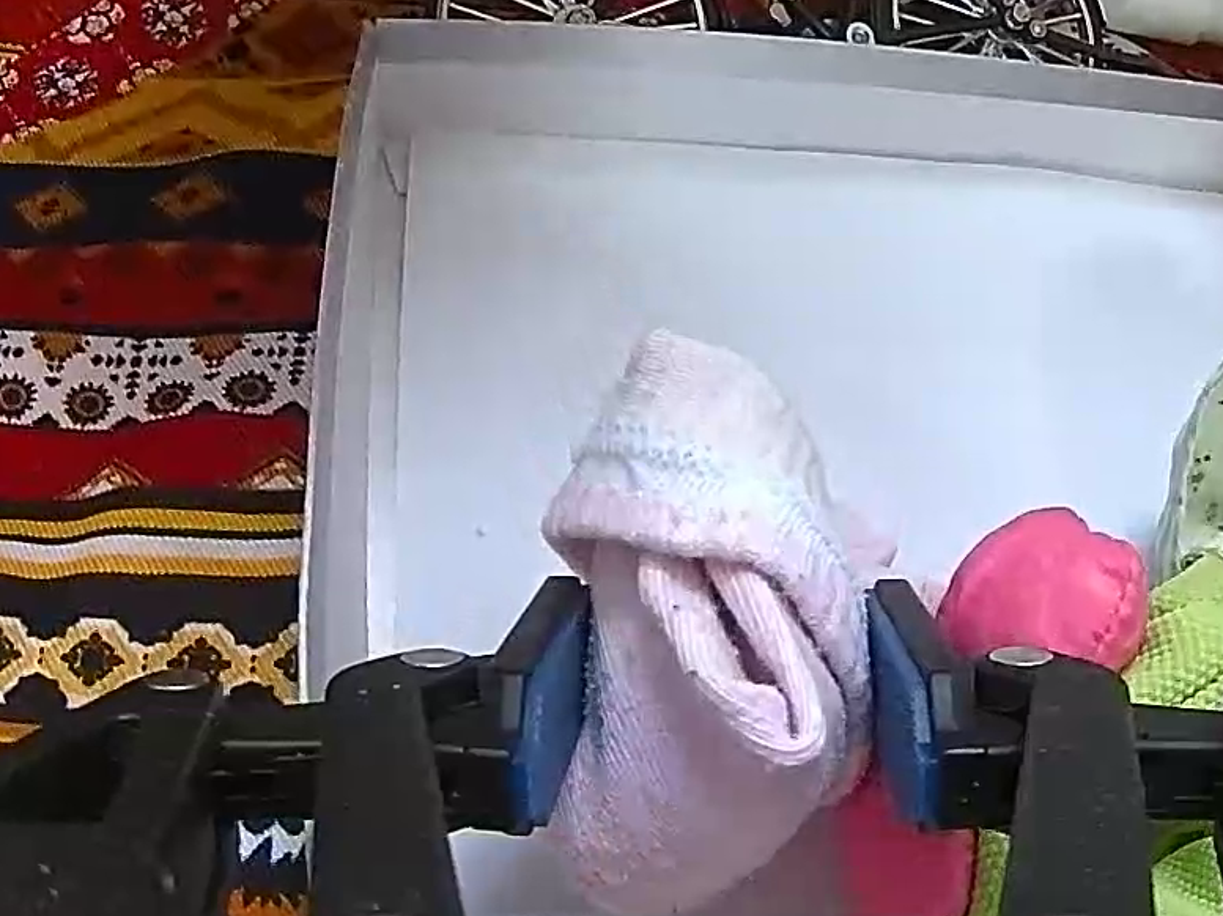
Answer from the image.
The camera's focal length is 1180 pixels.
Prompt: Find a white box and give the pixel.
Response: [369, 306]

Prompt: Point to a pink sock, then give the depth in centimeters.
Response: [701, 587], 13.0cm

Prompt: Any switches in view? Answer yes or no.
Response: No.

